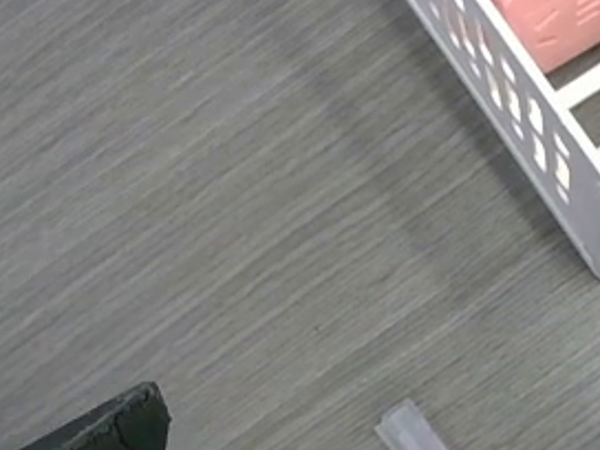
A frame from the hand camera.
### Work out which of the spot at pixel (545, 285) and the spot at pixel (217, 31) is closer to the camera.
spot at pixel (545, 285)

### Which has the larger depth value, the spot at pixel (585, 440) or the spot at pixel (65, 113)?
spot at pixel (65, 113)

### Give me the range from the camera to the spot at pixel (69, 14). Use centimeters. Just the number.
34.4

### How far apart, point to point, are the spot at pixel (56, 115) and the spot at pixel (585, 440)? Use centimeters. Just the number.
21.8

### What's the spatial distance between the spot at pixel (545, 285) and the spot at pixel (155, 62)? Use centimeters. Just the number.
16.1

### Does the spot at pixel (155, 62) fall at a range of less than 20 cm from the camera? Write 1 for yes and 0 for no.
0

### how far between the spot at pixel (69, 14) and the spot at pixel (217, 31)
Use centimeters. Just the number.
5.9

